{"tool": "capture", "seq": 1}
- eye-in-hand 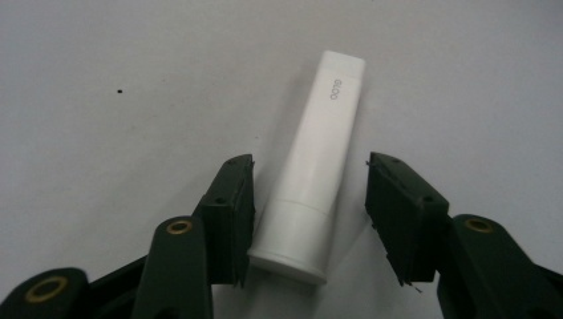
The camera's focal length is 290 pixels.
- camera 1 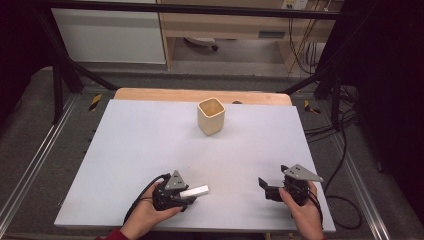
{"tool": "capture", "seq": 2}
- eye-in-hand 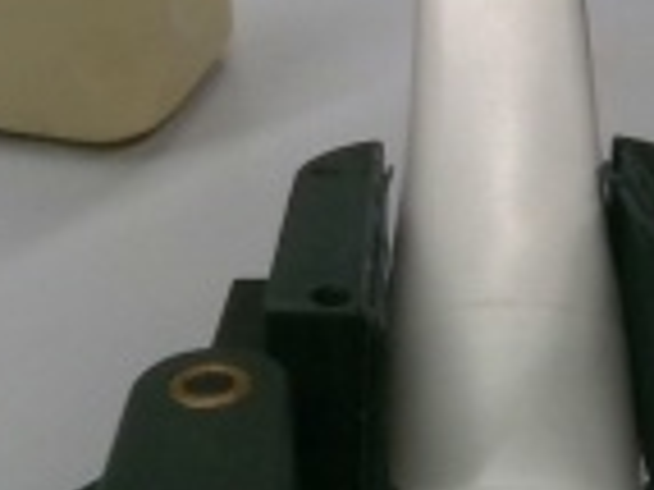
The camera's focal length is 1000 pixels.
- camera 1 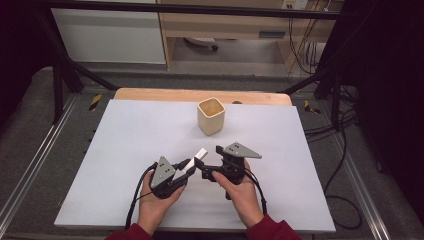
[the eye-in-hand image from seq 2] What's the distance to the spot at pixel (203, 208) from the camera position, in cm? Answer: 27.6
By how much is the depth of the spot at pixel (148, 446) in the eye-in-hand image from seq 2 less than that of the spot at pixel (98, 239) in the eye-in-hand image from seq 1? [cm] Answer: 3.9
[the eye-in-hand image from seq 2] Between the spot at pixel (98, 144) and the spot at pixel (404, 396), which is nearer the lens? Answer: spot at pixel (404, 396)
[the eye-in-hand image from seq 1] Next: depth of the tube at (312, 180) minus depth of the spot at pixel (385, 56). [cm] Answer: -5.6
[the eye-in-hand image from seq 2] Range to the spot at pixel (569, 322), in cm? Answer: 8.0
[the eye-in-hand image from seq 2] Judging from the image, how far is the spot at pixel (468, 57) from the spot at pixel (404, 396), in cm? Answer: 3.1
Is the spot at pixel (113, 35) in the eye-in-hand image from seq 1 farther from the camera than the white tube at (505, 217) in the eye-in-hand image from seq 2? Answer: yes
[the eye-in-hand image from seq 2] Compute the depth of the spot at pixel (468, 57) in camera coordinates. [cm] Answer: 8.9
